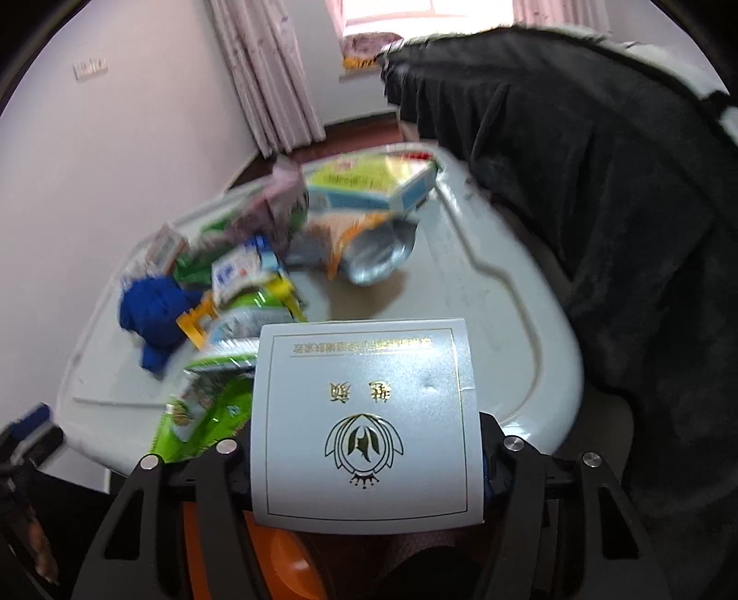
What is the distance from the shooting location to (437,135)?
423 millimetres

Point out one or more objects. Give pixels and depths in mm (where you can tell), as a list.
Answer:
- pale blue box (366, 421): 69 mm
- green-and-blue flat box (370, 184): 257 mm
- black-covered bed (600, 184)
- grey table (522, 313): 172 mm

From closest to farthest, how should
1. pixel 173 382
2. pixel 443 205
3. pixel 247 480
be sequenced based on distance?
pixel 247 480, pixel 173 382, pixel 443 205

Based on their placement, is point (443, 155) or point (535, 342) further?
point (443, 155)

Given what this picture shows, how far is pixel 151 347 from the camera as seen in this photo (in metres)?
0.198

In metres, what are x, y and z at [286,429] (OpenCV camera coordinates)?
(-0.023, 0.030, 0.069)

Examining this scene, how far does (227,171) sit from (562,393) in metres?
1.722

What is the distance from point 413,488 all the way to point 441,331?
45 millimetres

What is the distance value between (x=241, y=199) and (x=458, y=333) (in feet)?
1.470

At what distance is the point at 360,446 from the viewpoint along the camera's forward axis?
0.067 m

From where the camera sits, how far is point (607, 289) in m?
0.139

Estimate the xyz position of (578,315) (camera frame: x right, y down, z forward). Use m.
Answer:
(0.154, -0.003, 0.171)

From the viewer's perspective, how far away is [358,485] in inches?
2.49

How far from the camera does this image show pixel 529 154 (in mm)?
204

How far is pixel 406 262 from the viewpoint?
226 millimetres

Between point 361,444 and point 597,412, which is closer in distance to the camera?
point 361,444

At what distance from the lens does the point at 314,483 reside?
6.3cm
